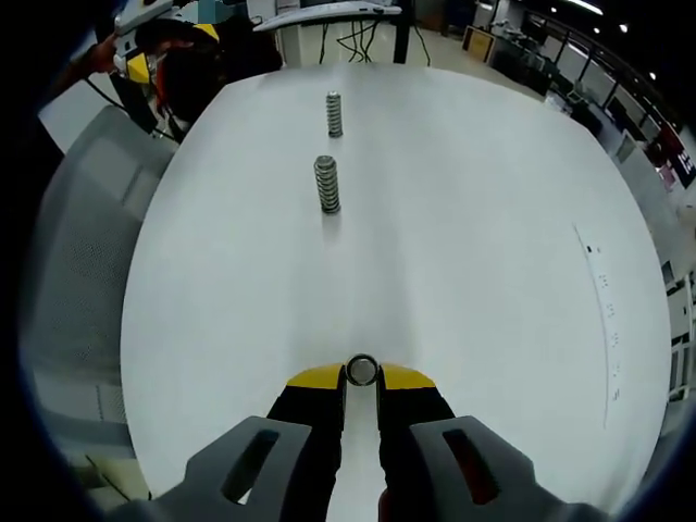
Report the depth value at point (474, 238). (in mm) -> 191 mm
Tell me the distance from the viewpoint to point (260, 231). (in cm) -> 19.0 cm
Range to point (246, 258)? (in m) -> 0.180 m
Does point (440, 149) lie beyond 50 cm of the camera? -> no
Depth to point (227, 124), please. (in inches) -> 10.4 in
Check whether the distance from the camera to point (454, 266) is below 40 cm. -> yes
